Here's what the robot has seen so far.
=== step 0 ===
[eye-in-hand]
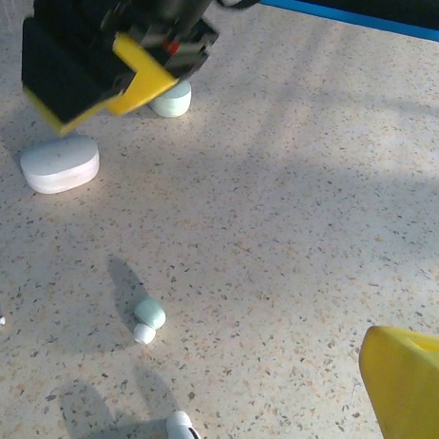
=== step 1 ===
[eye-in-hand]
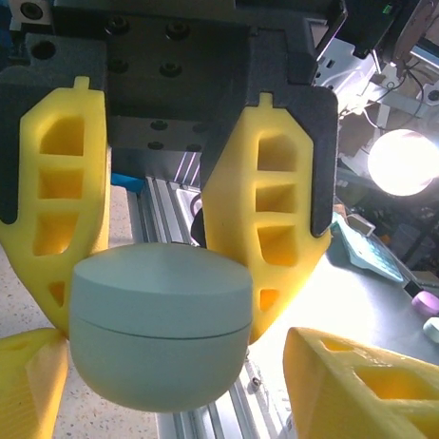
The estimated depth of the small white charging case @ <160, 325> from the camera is 0.07 m.
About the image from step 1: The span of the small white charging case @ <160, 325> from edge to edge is 0.04 m.
